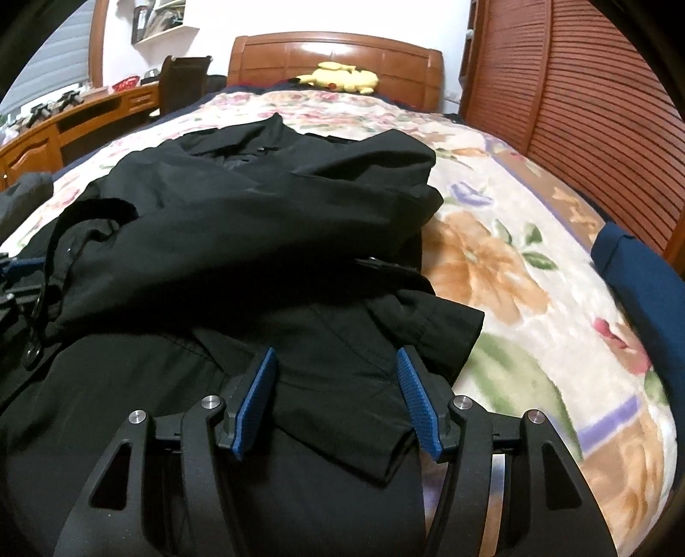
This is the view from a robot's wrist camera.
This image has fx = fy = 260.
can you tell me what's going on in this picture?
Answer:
a robot gripper with two blue-padded fingers is positioned over a black piece of clothing in a bedroom.
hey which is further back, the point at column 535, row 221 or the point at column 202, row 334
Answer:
point at column 535, row 221
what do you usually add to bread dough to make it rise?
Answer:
yeast
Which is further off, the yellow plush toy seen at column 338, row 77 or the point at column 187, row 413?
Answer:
yellow plush toy seen at column 338, row 77
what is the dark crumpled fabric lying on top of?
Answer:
a flowery bedspread
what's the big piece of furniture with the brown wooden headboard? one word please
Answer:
bed
